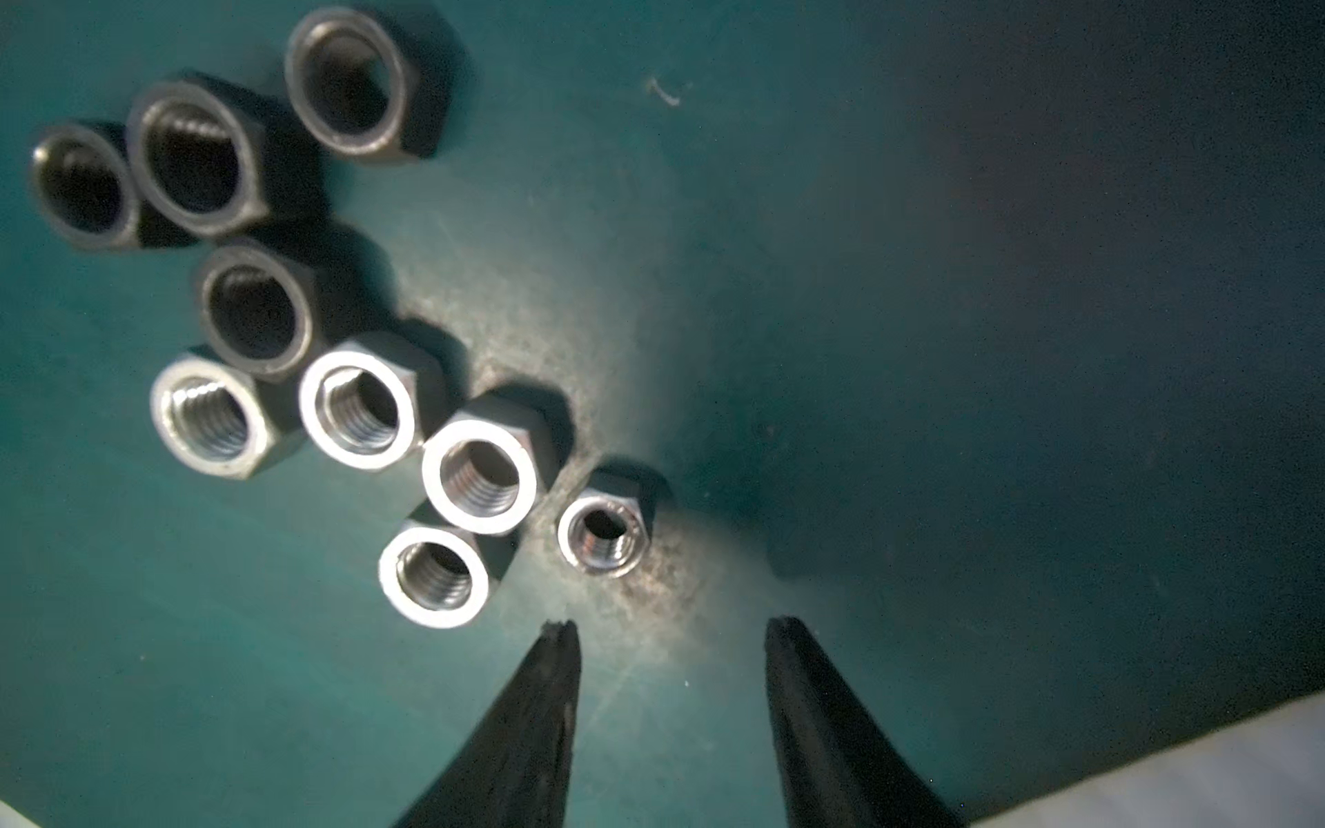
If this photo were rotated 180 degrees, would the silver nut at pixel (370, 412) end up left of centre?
No.
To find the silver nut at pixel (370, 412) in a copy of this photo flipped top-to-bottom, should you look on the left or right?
Left.
